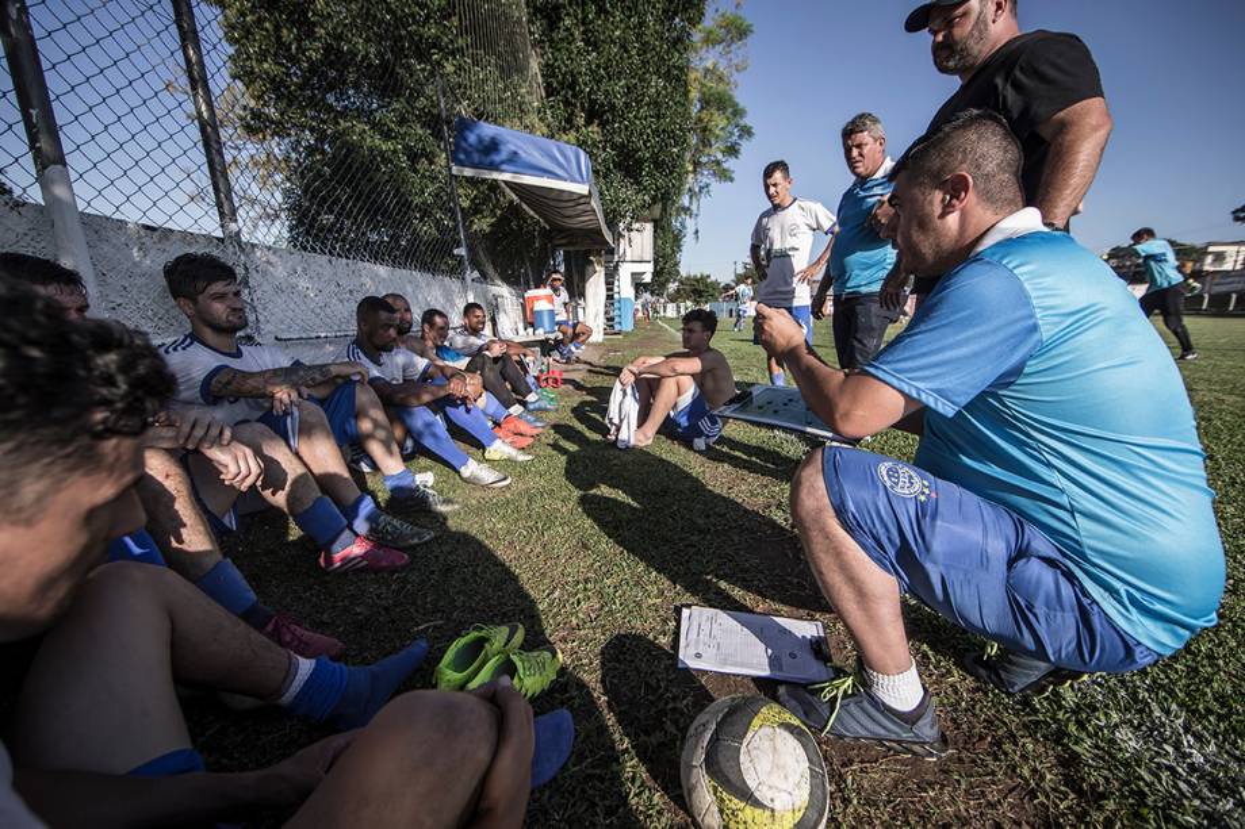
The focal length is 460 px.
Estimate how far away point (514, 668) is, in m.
1.587
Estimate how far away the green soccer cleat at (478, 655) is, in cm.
163.6
